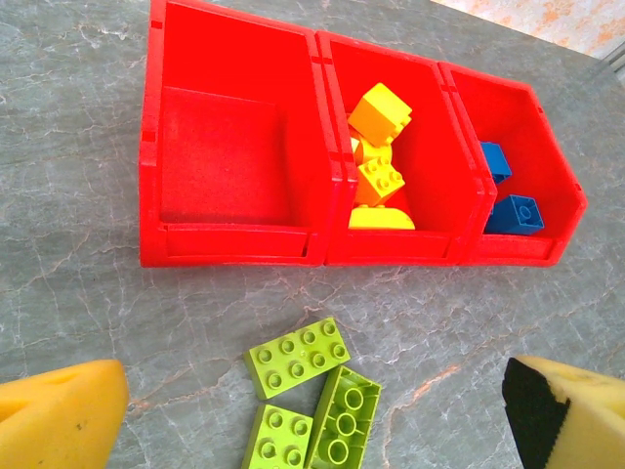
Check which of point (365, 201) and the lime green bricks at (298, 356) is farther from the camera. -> Point (365, 201) is the farther one.
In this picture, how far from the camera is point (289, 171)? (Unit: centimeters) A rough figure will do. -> Roughly 32 centimeters.
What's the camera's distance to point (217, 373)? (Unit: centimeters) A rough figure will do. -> 24 centimeters.
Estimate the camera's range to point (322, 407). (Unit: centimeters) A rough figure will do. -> I'd estimate 24 centimeters.
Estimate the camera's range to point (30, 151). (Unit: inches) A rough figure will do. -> About 10 inches from the camera.
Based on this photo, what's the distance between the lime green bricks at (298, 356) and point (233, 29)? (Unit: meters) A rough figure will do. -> About 0.24 meters apart.
